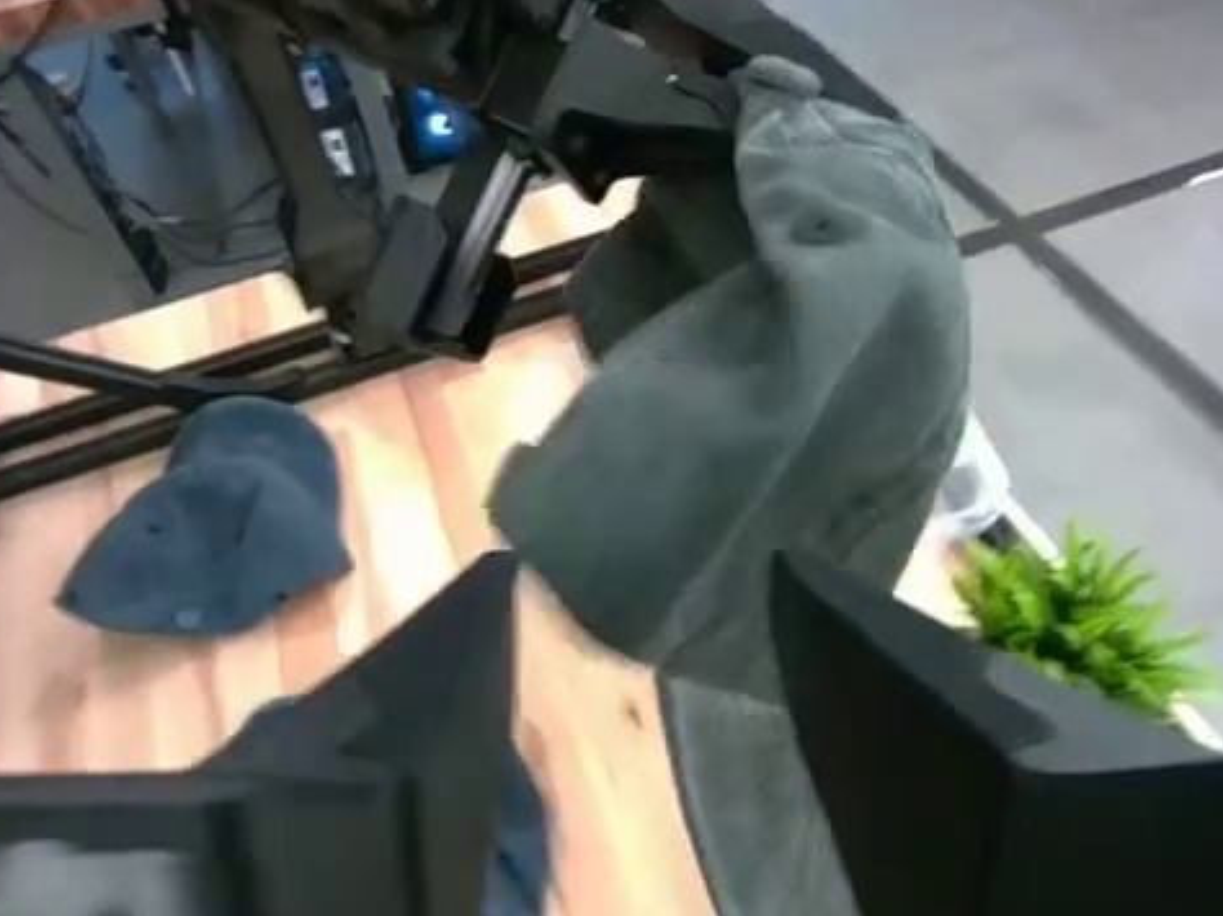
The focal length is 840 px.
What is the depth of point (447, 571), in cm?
62.3
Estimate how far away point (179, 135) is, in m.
2.484
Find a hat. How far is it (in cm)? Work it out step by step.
Location: (218, 543)
Edges: (158, 633), (318, 431)
Apparent size = sqrt((318 - 158)**2 + (633 - 431)**2) = 258 px
Real size ~ 19.2 cm
Depth = focal length * real size / apparent size = 840 * 19.2 / 258 = 62.5 cm
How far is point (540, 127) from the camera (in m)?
0.188
